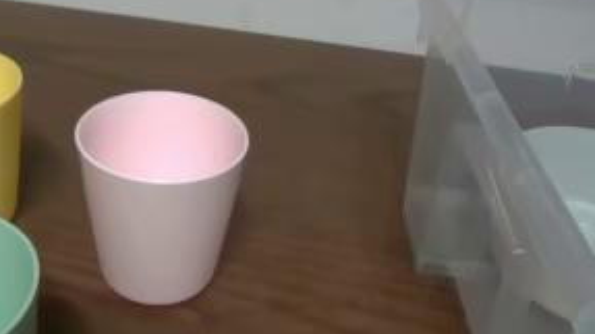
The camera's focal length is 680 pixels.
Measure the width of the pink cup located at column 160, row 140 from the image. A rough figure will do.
3 in
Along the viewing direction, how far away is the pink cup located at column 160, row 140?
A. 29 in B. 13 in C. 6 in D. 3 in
B. 13 in
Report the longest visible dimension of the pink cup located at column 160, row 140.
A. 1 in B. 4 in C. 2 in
B. 4 in
